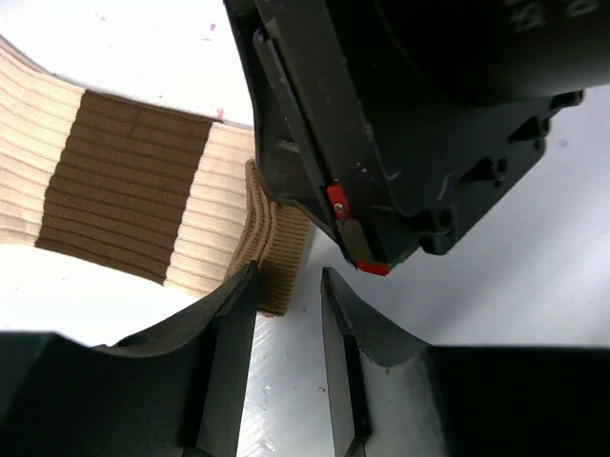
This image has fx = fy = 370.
What depth does the camera see the spot at pixel (98, 336) at in millimeters? Format: JSON
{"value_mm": 176}
Please tell me the depth of the spot at pixel (493, 244) as seen from the camera. In millimeters, please. Format: JSON
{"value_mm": 158}
Need depth of the spot at pixel (62, 298) from the camera. In millimeters, please. Format: JSON
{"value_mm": 178}
